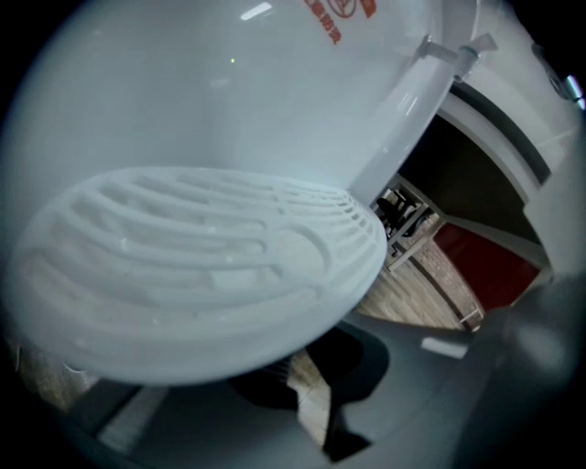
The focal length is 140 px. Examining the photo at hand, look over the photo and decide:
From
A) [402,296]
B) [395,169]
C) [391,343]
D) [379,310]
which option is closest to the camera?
[391,343]

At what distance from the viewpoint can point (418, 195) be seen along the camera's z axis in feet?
2.858

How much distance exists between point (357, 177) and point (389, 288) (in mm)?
1086

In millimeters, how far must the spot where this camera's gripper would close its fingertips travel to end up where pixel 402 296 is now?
1224

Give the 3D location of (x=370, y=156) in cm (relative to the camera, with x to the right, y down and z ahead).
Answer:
(8.2, -8.6, 12.8)

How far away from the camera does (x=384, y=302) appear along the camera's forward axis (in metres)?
0.742

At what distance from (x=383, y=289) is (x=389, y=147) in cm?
100.8

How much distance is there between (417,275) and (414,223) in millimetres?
757

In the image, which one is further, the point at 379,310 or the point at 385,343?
the point at 379,310

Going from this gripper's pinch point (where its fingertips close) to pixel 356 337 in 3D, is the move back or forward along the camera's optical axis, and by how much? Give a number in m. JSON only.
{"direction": "back", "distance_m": 0.057}

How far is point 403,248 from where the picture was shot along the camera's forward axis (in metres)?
1.534

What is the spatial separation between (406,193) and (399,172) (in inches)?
12.90

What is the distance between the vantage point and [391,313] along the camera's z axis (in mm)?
691

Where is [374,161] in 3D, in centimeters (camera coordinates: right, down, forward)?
(9.4, -8.6, 14.0)

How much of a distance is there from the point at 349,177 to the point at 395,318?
0.976m

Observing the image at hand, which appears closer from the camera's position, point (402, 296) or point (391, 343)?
point (391, 343)

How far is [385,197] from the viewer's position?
1730mm

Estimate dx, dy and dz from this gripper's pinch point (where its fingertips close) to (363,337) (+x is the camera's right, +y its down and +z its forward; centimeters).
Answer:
(2.4, -0.5, -5.8)

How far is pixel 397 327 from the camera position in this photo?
54 mm

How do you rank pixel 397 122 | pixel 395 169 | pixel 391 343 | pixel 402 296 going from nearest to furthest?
pixel 391 343 → pixel 397 122 → pixel 395 169 → pixel 402 296

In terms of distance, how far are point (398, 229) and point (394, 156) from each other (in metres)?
1.304

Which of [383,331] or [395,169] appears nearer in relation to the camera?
[383,331]

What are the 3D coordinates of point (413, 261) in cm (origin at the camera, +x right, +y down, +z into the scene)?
(163.1, 37.7, 154.9)

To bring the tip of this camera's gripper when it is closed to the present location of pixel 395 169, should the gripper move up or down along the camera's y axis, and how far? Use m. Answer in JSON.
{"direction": "up", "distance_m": 0.135}

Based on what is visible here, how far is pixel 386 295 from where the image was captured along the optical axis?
2.650ft

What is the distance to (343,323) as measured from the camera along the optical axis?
6.4 cm

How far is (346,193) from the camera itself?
0.524 feet
